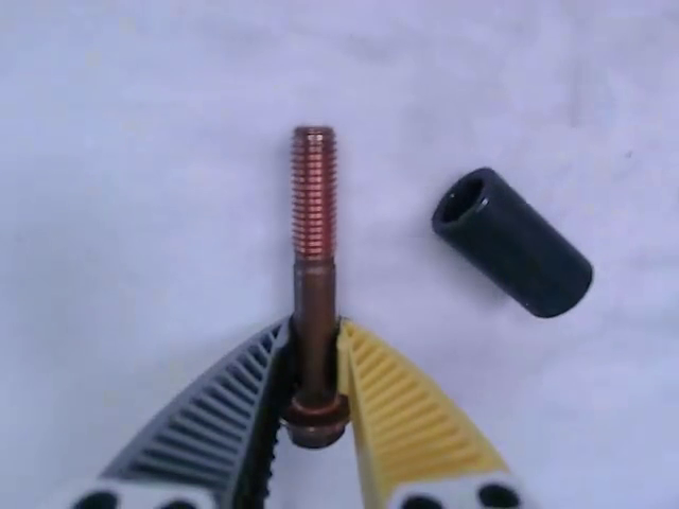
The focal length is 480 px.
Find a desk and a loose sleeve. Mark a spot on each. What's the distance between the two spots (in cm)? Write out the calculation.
Desk: at (128, 159), depth ≈ 11.0 cm
Loose sleeve: at (511, 244), depth ≈ 10.9 cm
Difference across the image ≈ 9.0 cm
Depth difference = 11.0 − 10.9 = 0.1 cm
Straight-line distance = √(difference across the image² + depth difference²) = √(9.0² + 0.1²) = 9.0 cm
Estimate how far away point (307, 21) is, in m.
0.101
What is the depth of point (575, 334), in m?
0.132
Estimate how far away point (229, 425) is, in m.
0.092
